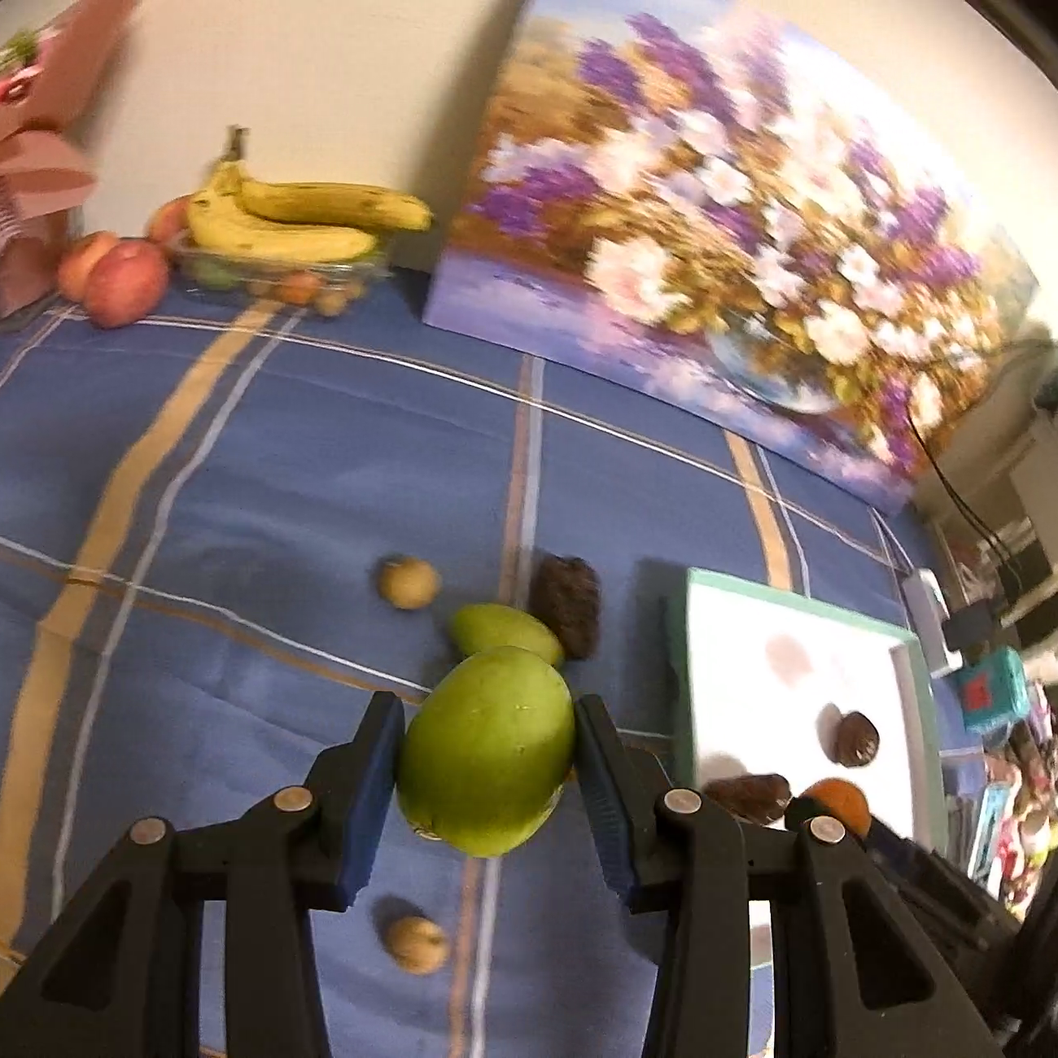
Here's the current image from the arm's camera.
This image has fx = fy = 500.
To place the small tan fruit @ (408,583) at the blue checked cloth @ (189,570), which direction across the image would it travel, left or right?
Left
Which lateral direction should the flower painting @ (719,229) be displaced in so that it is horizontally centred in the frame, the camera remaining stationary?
Left
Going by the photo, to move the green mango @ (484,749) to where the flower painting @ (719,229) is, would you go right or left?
Right
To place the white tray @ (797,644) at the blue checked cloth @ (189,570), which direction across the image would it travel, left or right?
Left
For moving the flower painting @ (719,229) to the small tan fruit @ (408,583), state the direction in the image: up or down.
Down
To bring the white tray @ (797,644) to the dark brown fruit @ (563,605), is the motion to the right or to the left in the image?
Left
